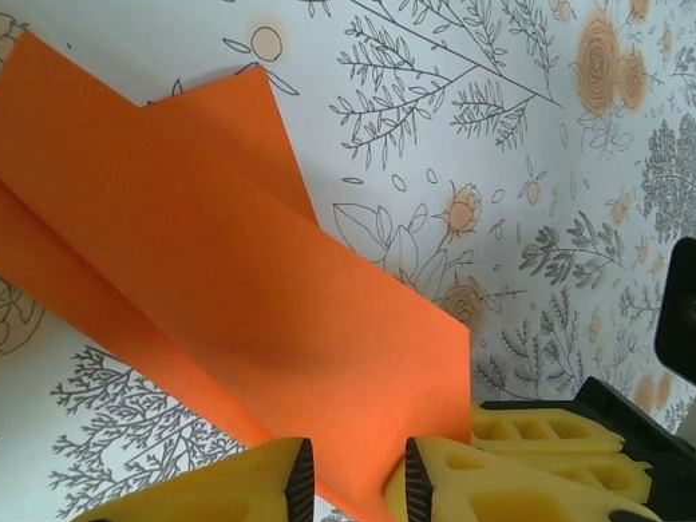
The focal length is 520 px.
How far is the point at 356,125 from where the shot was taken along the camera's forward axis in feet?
0.483

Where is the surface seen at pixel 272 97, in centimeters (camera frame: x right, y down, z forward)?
(-1.8, -4.0, 12.7)

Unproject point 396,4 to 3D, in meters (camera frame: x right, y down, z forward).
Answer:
(0.014, -0.075, 0.152)

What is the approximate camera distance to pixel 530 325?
0.739 ft

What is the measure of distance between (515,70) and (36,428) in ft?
0.617

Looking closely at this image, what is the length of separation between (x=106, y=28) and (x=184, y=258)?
0.047 metres

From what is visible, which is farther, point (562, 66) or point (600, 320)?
point (600, 320)

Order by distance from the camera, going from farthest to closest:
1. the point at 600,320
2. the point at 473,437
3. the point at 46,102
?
the point at 600,320
the point at 473,437
the point at 46,102

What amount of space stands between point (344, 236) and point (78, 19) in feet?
0.265

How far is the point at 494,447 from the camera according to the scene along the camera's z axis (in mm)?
133

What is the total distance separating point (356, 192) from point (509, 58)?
3.53 inches

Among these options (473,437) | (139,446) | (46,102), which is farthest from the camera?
(473,437)

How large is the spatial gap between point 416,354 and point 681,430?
0.114m

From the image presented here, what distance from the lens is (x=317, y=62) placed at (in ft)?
0.446

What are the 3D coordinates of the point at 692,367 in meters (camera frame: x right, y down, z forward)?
(0.104, 0.032, 0.155)

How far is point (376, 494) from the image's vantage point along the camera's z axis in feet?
0.422

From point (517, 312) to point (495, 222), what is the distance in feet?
0.141

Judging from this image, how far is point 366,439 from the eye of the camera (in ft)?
0.394

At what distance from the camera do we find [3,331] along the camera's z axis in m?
0.096

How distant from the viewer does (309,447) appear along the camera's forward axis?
0.296 ft

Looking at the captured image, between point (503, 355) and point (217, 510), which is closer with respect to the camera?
point (217, 510)

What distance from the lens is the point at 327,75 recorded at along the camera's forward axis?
0.454 feet

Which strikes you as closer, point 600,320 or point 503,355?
point 503,355
